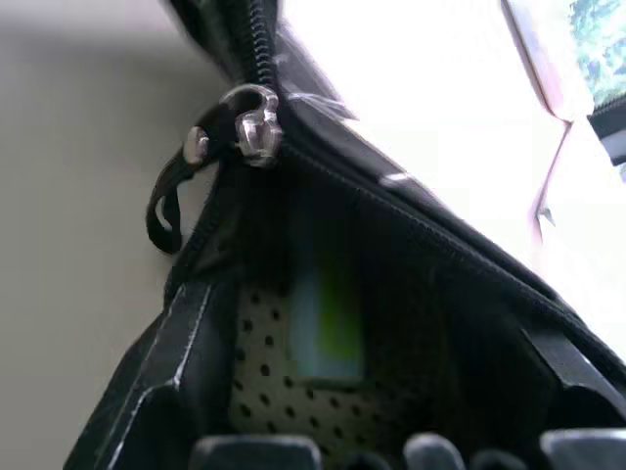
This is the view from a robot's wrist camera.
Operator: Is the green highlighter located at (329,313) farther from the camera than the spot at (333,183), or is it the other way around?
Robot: green highlighter located at (329,313)
